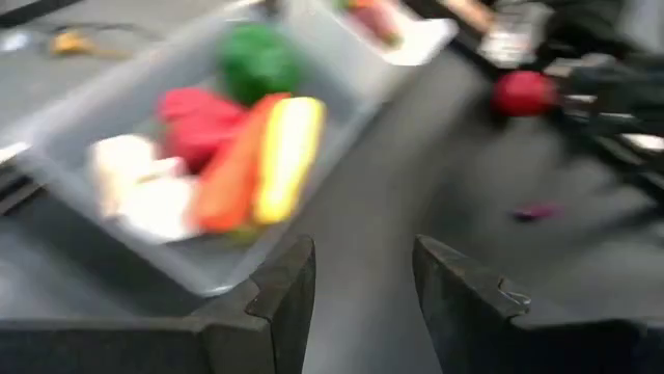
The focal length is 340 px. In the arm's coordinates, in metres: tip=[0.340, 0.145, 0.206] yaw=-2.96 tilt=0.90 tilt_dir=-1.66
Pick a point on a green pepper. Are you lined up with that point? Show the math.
Green pepper: at (257, 60)
Spot straight below the gripper: (268, 326)
Offset right in the image ~ -0.043 m
Offset up in the image ~ 0.229 m
Image right, in the arm's axes = (cos(yaw), sin(yaw)) = (cos(-2.96), sin(-2.96)) = (-0.984, -0.181)
Image up, in the arm's axes = (-sin(yaw), cos(yaw)) = (0.181, -0.984)
Move = offset right * image right + offset up * image up = -0.043 * (-0.984, -0.181) + 0.229 * (0.181, -0.984) = (0.084, -0.218) m
New position = tip + move = (0.340, 0.145) + (0.084, -0.218) = (0.424, -0.073) m
Distance to move = sqrt(0.084**2 + (-0.218)**2) = 0.234 m
Lined up (within 0.02 m)? 0.234 >= 0.02, so no
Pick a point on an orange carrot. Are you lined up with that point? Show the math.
Orange carrot: at (233, 166)
Spot straight below the gripper: (268, 326)
Offset right in the image ~ -0.049 m
Offset up in the image ~ 0.112 m
Image right, in the arm's axes = (cos(yaw), sin(yaw)) = (cos(-2.96), sin(-2.96)) = (-0.984, -0.181)
Image up, in the arm's axes = (-sin(yaw), cos(yaw)) = (0.181, -0.984)
Move = offset right * image right + offset up * image up = -0.049 * (-0.984, -0.181) + 0.112 * (0.181, -0.984) = (0.068, -0.101) m
New position = tip + move = (0.340, 0.145) + (0.068, -0.101) = (0.408, 0.044) m
Distance to move = sqrt(0.068**2 + (-0.101)**2) = 0.122 m
Lined up (within 0.02 m)? 0.122 >= 0.02, so no
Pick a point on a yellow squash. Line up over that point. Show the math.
Yellow squash: at (286, 155)
Spot straight below the gripper: (268, 326)
Offset right in the image ~ -0.007 m, after correcting for the viewing angle (in raw pixels, the point is right of the landing spot)
Offset up in the image ~ 0.129 m
Image right, in the arm's axes = (cos(yaw), sin(yaw)) = (cos(-2.96), sin(-2.96)) = (-0.984, -0.181)
Image up, in the arm's axes = (-sin(yaw), cos(yaw)) = (0.181, -0.984)
Move = offset right * image right + offset up * image up = -0.007 * (-0.984, -0.181) + 0.129 * (0.181, -0.984) = (0.030, -0.126) m
New position = tip + move = (0.340, 0.145) + (0.030, -0.126) = (0.370, 0.019) m
Distance to move = sqrt(0.030**2 + (-0.126)**2) = 0.130 m
Lined up to begin with (within 0.02 m)? 0.130 >= 0.02, so no
